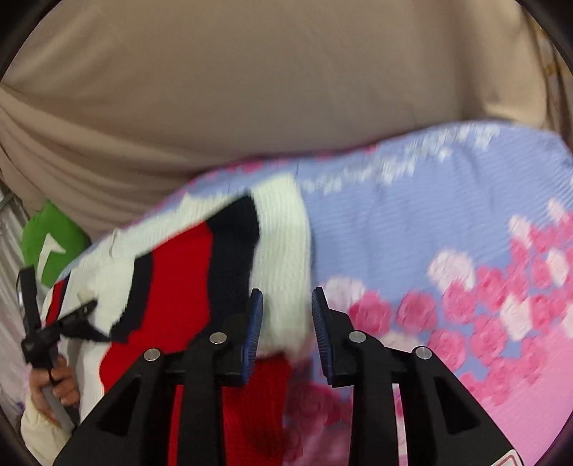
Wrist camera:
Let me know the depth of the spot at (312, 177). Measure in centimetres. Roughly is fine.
Close to 23 centimetres.

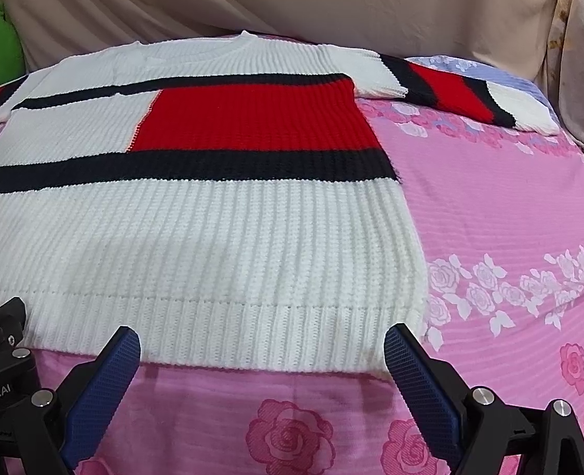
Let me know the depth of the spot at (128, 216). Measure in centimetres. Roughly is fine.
Close to 19 centimetres.

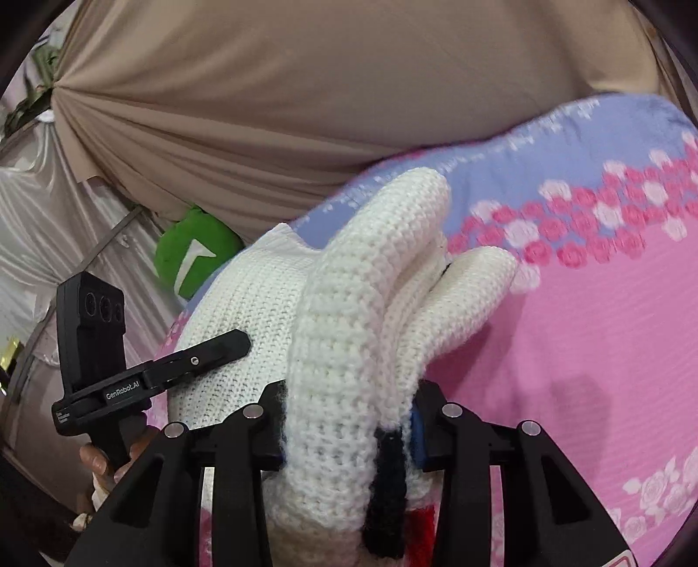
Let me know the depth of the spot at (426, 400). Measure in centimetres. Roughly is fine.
Close to 9 centimetres.

